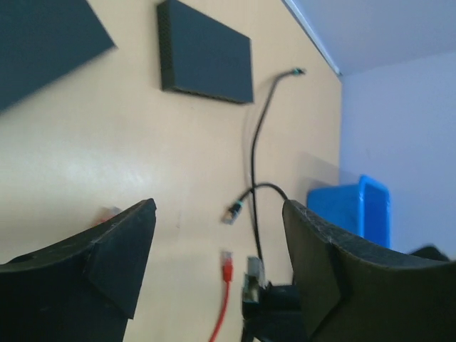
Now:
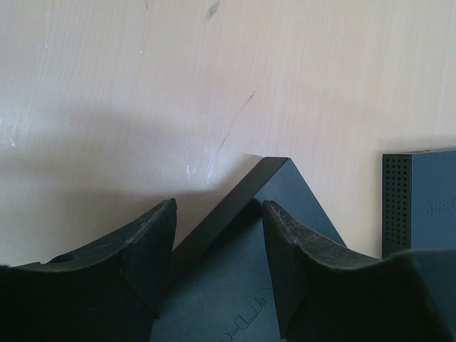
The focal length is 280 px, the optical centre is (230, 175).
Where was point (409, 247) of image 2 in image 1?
[173, 66]
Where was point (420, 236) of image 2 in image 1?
[184, 63]
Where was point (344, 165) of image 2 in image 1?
out of view
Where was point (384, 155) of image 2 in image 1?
[157, 7]
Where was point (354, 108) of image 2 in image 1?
out of view
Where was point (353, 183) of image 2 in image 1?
[127, 12]
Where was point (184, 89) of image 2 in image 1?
out of view
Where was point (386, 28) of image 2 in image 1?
out of view
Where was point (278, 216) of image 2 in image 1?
on the gripper
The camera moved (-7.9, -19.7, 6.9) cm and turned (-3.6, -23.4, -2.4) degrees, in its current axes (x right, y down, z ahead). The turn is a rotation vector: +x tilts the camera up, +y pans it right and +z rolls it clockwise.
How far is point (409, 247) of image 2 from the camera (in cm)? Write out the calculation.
Match in image 1: (173, 66)
Lens distortion: small
Corrected for the turn = (173, 66) rotated by (3.6, 23.4, 2.4) degrees = (294, 45)
Shift in y = 45 - 247 = -202 px
Pixels from centre = 45 - 175 = -130 px
Depth = (focal length * move down - pixels from centre * move ahead) / shift = (280 * (-19.7) - (-130) * 6.9) / (-202) = (-5516 - (-897)) / (-202) = -4619 / (-202) = 22.9 cm
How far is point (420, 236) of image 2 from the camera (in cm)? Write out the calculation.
Match in image 1: (184, 63)
Lens distortion: small
Corrected for the turn = (184, 63) rotated by (3.6, 23.4, 2.4) degrees = (306, 40)
Shift in y = 40 - 236 = -196 px
Pixels from centre = 40 - 175 = -135 px
Depth = (focal length * move down - pixels from centre * move ahead) / shift = (280 * (-19.7) - (-135) * 6.9) / (-196) = (-5516 - (-931.5)) / (-196) = -4584.5 / (-196) = 23.4 cm
